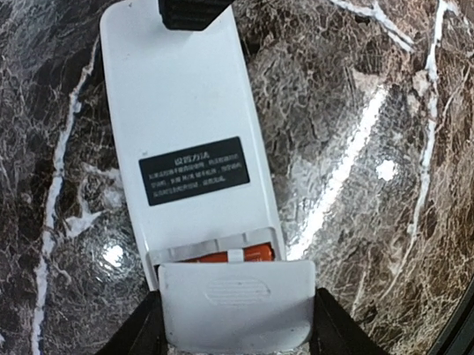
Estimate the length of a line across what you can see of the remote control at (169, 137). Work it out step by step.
Real size ≈ 5.2 cm
Opposite edges: (116, 149), (256, 119)
Size in pixels = sqrt((256 - 116)^2 + (149 - 119)^2) = 143 px
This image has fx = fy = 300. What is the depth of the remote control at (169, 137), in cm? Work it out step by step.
Depth = focal length * real size / size in pixels = 300 * 5.2 / 143 = 10.9 cm
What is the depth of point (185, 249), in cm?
10.4
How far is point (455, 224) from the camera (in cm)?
13.0
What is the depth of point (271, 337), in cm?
8.3
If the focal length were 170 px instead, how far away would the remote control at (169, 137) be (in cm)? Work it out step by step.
Depth = focal length * real size / size in pixels = 170 * 5.2 / 143 = 6.2 cm
